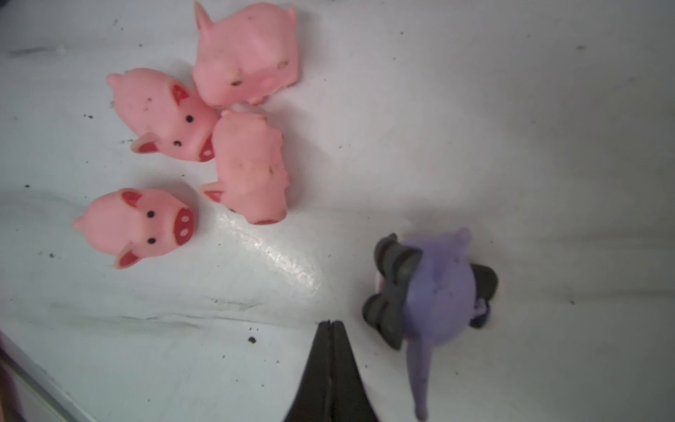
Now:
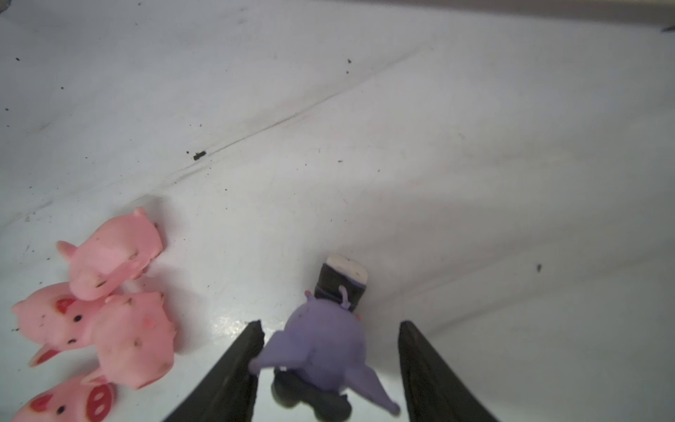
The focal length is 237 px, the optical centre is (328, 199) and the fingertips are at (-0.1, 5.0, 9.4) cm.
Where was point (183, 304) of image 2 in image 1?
[303, 157]
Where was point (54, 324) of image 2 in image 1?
[164, 113]
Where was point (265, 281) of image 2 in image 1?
[415, 166]
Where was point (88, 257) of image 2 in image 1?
[233, 38]
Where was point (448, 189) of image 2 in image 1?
out of view
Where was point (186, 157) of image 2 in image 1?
out of view
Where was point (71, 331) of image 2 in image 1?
[180, 130]
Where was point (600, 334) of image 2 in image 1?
out of view
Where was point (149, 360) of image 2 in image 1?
[274, 198]
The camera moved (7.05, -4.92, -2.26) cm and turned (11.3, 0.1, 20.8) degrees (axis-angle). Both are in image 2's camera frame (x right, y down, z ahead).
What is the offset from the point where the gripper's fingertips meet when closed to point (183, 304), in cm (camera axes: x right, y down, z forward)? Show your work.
Match in image 1: (303, 157)
Lens distortion: small
With the camera's turn undone = (303, 157) rotated by (-11.3, -0.1, -20.8) degrees = (298, 215)
Disparity in x = 298 − 183 = 115 px
Pixels from centre = 298 − 328 = -30 px
Depth = (focal length × move right − pixels from centre × move ahead) / disparity = (237 × 7.05 − (-30) × (-2.26)) / 115 = (1670.85 − 67.8) / 115 = 1603.05 / 115 = 13.9 cm
Right of the camera ≈ -8.5 cm
Down from the camera ≈ 5.8 cm
Offset = (right, down, depth) − fingertips = (-8.5, 5.8, 13.9) − (-0.1, 5.0, 9.4) = (-8.4, 0.8, 4.5) cm
Would the fingertips close on that exact spot? no
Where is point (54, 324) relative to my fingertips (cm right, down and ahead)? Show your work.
Match in image 1: (164, 113)
Lens distortion: small
With the camera's turn undone = (164, 113) rotated by (-11.3, -0.1, -20.8) degrees = (156, 223)
Disparity in x = 156 − 54 = 102 px
Pixels from centre = 156 − 328 = -172 px
Depth = (focal length × move right − pixels from centre × move ahead) / disparity = (237 × 7.05 − (-172) × (-2.26)) / 102 = (1670.85 − 388.72) / 102 = 1282.13 / 102 = 12.6 cm
Right of the camera ≈ -14.6 cm
Down from the camera ≈ 6.4 cm
Offset = (right, down, depth) − fingertips = (-14.6, 6.4, 12.6) − (-0.1, 5.0, 9.4) = (-14.5, 1.4, 3.2) cm
Would the fingertips close on that exact spot? no
